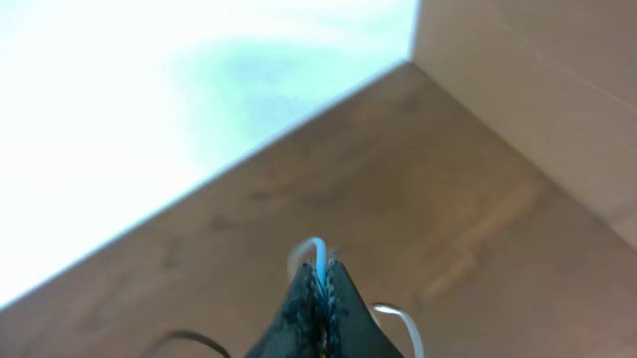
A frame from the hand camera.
- For the log: distance between point (179, 184) and point (144, 219)? [inches] Just the number.
= 3.4
- Would you say point (201, 158) sits under 40 inches away from the camera? Return a boolean.
= true
- please estimate depth for point (144, 219)
[inches] Just the number.
= 21.0
- Q: distance between point (624, 172) and point (580, 63)? [inches] Just the number.
= 5.8
